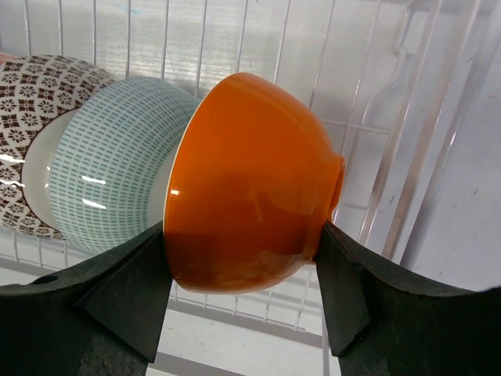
Operator: Which side of the image would the brown patterned bowl at pixel x=44, y=88 move toward on its way to the orange bowl at pixel x=258, y=171, the left or the right?
Robot: right
Operator: Looking from the brown patterned bowl at pixel x=44, y=88 in the image, is the orange bowl at pixel x=258, y=171 up or down?
Robot: down
Operator: If the gripper moves 7 cm straight forward, do its fingertips overshoot the position level with the brown patterned bowl at pixel x=44, y=88?
Robot: yes
